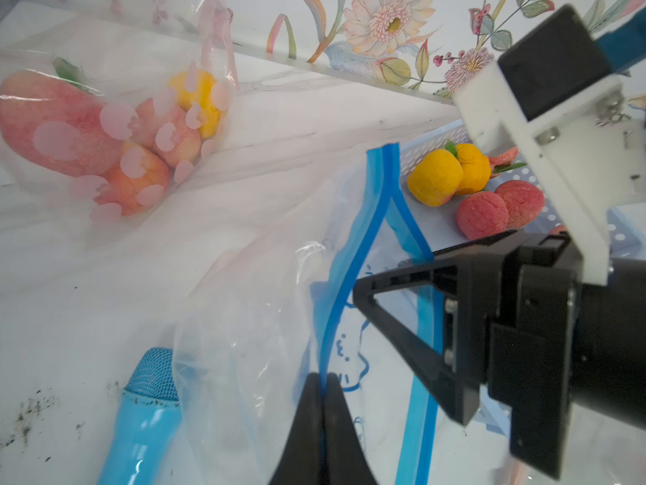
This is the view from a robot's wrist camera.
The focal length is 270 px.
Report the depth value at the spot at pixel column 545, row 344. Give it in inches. Roughly 3.6 inches.
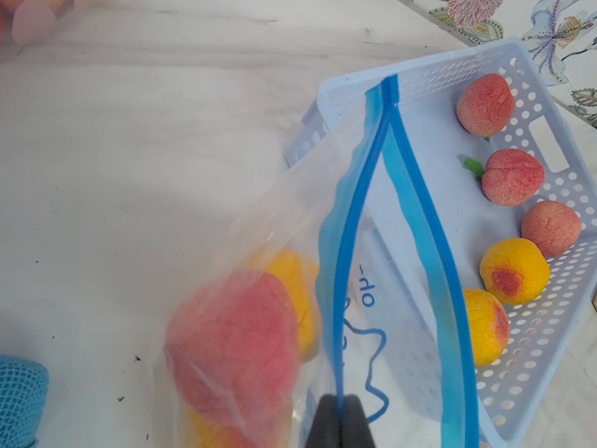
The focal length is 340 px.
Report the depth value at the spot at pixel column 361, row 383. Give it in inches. Roughly 10.3 inches.
